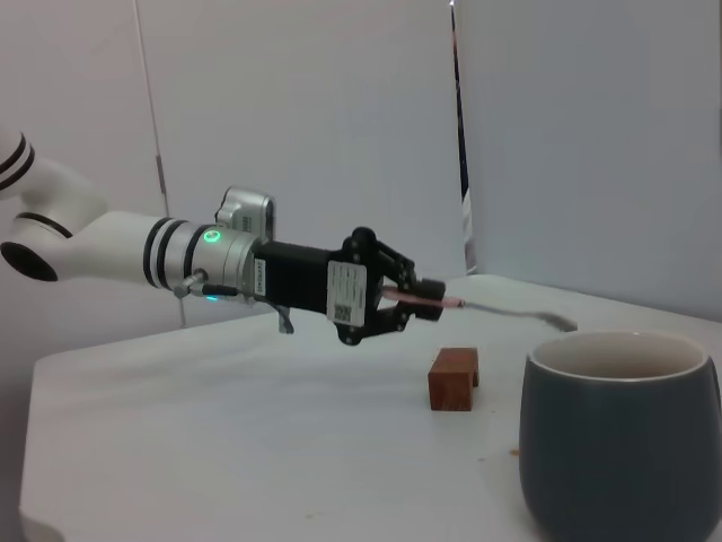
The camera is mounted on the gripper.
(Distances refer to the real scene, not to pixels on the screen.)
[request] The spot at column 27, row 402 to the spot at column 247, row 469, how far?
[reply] Around 45.6 centimeters.
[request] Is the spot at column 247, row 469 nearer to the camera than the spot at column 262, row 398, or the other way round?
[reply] The spot at column 247, row 469 is closer.
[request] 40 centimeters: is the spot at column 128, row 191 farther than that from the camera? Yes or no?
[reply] yes
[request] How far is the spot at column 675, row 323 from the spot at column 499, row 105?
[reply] Straight line: 35.8 centimeters.
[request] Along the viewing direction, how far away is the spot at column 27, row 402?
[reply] The camera is 77.1 centimeters from the spot at column 27, row 402.
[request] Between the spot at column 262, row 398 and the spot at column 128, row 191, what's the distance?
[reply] I'd say 35.1 centimeters.
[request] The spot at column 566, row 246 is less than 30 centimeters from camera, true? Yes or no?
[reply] no
